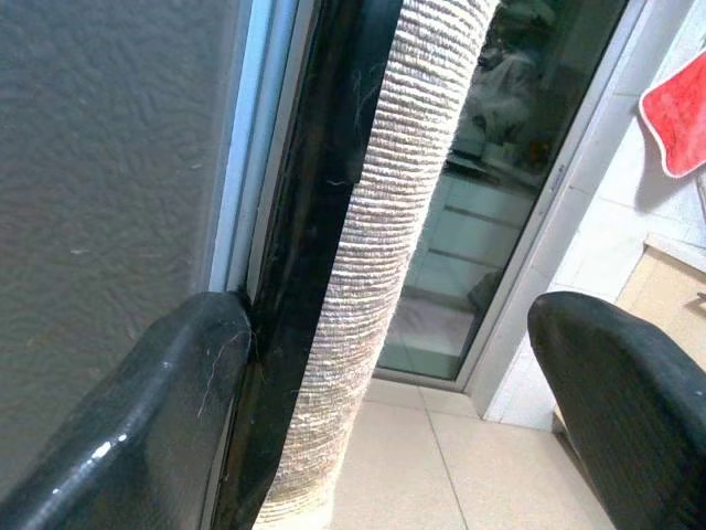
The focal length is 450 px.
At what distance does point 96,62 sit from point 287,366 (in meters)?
0.064

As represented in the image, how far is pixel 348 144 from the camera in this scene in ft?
0.251

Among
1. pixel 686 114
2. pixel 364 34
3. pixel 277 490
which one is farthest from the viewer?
pixel 686 114

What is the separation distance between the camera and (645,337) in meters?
0.071

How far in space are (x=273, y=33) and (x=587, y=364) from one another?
0.258ft

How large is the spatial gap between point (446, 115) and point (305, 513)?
10.9 centimetres

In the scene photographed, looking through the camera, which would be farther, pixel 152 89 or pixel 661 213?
pixel 661 213

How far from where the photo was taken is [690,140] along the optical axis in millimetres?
963

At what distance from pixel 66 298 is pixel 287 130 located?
5.5 centimetres

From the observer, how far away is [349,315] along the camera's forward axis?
0.100m

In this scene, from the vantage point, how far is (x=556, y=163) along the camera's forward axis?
3.508 feet

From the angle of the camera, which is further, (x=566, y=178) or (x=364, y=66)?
(x=566, y=178)

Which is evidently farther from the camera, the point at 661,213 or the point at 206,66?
the point at 661,213

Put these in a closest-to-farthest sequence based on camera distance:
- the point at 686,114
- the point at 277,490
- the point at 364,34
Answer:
the point at 364,34 < the point at 277,490 < the point at 686,114

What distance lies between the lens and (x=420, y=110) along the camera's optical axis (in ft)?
0.267

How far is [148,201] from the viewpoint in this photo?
85 millimetres

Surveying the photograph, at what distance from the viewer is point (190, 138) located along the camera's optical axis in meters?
0.082

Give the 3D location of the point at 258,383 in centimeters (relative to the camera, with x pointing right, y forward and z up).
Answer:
(-2.2, 9.4, -2.4)

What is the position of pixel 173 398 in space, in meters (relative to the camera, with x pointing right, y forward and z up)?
(-0.026, 0.063, -0.018)

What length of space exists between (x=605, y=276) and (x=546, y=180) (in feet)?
0.893

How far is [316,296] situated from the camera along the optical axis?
0.091 metres

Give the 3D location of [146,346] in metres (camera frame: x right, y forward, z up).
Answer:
(-0.034, 0.070, -0.012)

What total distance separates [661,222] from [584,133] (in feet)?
0.913
